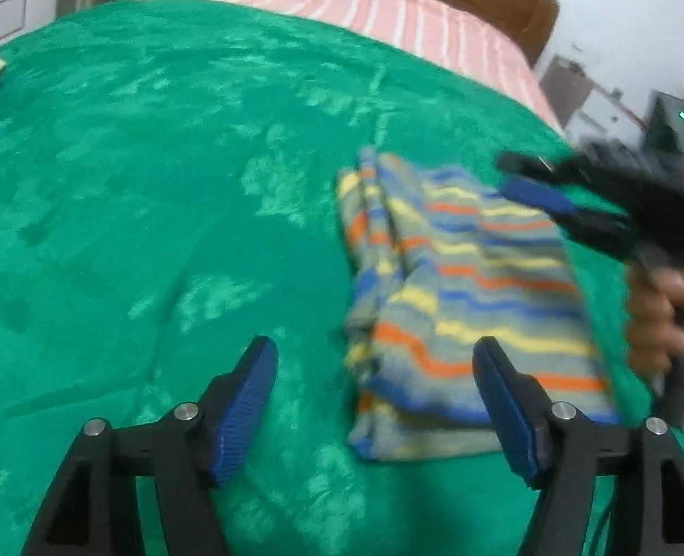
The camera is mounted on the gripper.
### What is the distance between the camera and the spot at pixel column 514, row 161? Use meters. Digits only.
0.196

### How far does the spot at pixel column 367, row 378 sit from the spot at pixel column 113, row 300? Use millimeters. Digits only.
139

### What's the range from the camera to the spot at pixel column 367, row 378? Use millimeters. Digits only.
163

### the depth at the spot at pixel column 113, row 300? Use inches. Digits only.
6.1

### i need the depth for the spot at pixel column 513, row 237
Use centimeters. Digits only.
26.2

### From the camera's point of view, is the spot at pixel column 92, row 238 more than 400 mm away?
No

